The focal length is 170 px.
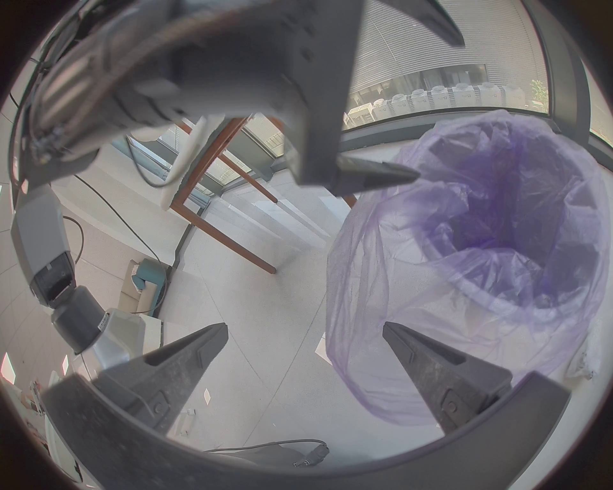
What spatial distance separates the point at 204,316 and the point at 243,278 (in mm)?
459

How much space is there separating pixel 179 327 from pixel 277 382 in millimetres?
1319

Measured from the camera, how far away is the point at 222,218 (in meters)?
1.503

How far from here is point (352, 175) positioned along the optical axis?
0.076 m

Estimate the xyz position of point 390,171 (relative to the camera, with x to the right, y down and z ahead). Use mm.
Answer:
(49, -44, 85)

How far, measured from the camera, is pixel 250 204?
1.144 metres

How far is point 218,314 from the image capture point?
2.517 ft

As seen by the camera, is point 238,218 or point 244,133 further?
point 238,218

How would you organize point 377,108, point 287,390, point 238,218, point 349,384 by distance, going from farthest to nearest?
1. point 238,218
2. point 377,108
3. point 287,390
4. point 349,384

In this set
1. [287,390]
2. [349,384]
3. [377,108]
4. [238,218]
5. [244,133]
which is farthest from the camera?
[238,218]

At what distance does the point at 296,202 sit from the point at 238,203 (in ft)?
2.756

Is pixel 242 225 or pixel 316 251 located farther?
pixel 242 225

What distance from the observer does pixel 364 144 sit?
576 millimetres

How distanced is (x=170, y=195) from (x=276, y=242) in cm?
43.7

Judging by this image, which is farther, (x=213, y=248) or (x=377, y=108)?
(x=213, y=248)

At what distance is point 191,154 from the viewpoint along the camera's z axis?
0.251 meters

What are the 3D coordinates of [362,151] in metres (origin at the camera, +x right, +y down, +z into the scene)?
(0.228, -0.384, 0.593)

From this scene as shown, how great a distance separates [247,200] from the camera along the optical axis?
121.4 cm

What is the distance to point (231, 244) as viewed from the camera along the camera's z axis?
0.500m

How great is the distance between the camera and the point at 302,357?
38.5 cm

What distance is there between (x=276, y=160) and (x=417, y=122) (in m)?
0.863

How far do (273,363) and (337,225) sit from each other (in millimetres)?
474

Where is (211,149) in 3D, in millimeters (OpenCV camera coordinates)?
(-213, -218, 308)
